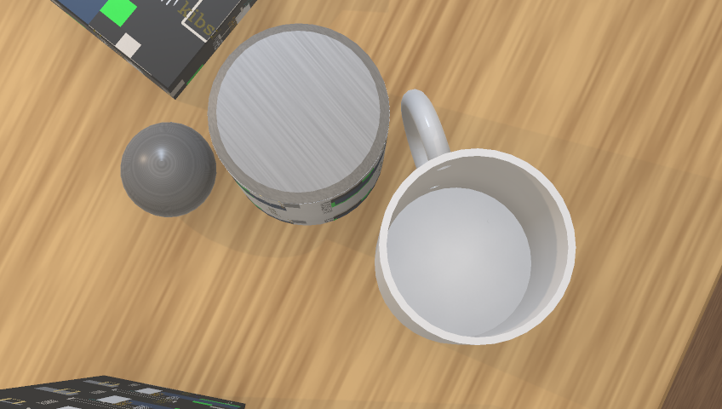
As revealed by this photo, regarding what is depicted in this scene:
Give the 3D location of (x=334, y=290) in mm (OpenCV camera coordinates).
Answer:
(-13, 41, 638)

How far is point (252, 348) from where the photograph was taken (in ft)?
2.084

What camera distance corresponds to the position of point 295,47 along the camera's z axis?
0.538 metres

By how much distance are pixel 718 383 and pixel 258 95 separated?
0.844 metres

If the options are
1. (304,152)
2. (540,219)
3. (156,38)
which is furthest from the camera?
(156,38)

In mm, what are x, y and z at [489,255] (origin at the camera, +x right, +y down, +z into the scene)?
(62, 24, 636)

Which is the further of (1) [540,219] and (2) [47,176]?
(2) [47,176]

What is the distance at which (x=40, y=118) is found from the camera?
2.120 ft

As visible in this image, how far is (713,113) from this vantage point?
2.126 feet

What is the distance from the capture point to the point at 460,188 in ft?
2.098

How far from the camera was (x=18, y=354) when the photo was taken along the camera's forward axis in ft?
2.081

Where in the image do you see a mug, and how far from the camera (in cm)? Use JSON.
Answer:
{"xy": [471, 239], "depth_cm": 63.7}

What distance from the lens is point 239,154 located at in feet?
1.751

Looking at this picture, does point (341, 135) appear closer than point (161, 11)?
Yes

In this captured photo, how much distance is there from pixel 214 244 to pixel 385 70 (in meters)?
0.118

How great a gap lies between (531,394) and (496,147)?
120 mm

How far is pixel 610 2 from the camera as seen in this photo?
0.653 meters

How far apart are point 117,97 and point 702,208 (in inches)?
11.38
